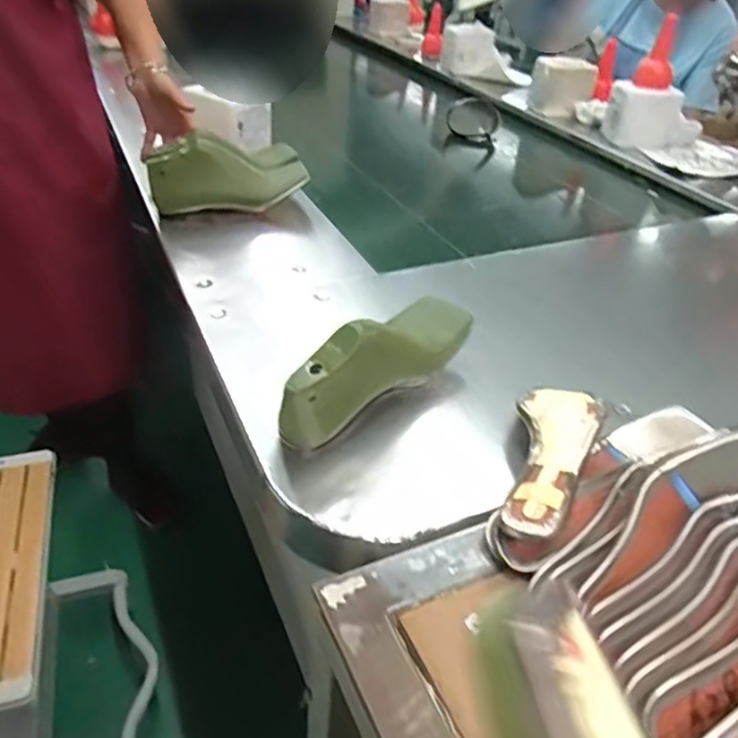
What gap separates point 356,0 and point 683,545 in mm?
2382

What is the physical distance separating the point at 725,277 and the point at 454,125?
0.652m

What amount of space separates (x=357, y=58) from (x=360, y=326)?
2.343 m

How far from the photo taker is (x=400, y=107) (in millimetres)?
2197

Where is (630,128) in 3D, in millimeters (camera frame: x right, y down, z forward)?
(543, -498, 1299)

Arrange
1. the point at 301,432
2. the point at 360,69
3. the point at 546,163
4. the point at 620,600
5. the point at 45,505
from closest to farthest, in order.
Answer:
1. the point at 620,600
2. the point at 301,432
3. the point at 45,505
4. the point at 546,163
5. the point at 360,69

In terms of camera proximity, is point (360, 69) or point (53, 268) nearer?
point (53, 268)

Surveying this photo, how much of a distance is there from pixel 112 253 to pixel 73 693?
0.798m

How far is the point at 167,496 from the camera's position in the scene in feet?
4.481

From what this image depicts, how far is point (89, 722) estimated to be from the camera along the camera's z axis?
1040mm

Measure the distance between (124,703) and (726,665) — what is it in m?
1.014

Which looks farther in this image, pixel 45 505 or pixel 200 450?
pixel 200 450

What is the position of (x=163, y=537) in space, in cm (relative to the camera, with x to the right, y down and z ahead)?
(-44.6, 36.6, 136.2)

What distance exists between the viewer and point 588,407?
53.4cm

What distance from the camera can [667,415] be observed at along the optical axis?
0.542 metres

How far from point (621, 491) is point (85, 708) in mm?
1004

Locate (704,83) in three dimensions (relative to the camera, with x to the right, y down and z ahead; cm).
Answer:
(97.0, -82.5, 181.5)

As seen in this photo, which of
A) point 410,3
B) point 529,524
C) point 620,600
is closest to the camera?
point 620,600

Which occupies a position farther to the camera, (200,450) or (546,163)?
(546,163)

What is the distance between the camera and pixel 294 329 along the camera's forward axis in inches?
29.88

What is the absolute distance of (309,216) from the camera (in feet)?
3.229

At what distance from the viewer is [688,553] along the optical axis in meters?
0.414

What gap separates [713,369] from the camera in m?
1.186
